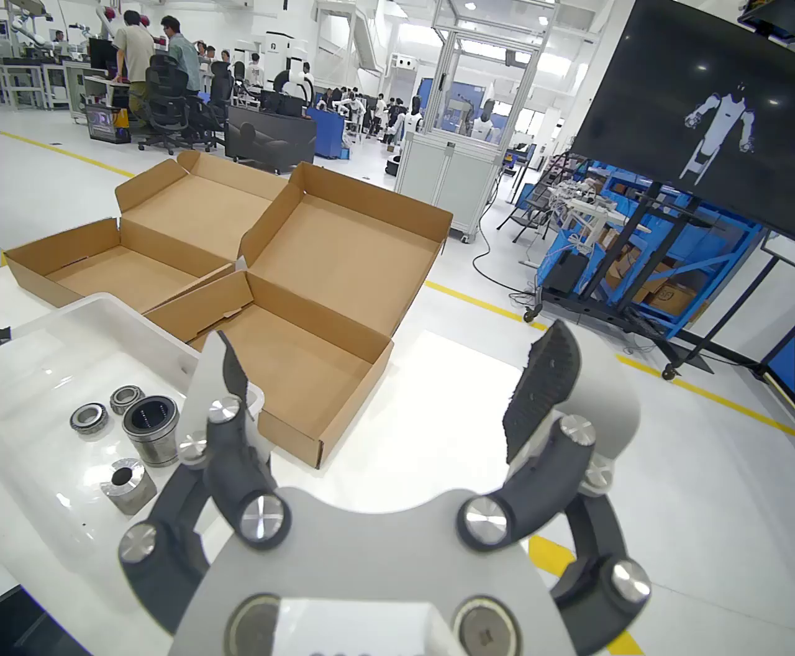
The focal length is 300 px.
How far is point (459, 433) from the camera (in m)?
0.44
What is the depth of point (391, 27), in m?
4.99
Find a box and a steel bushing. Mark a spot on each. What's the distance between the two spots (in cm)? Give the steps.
Box: at (200, 199), depth ≈ 66.0 cm
Steel bushing: at (150, 420), depth ≈ 31.4 cm
Gap across the image ≈ 41.6 cm
Depth gap = 66.0 - 31.4 = 34.6 cm
Total distance = sqrt(gap across the image^2 + depth gap^2) = sqrt(41.6^2 + 34.6^2) = 54.1 cm
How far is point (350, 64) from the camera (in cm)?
524.9
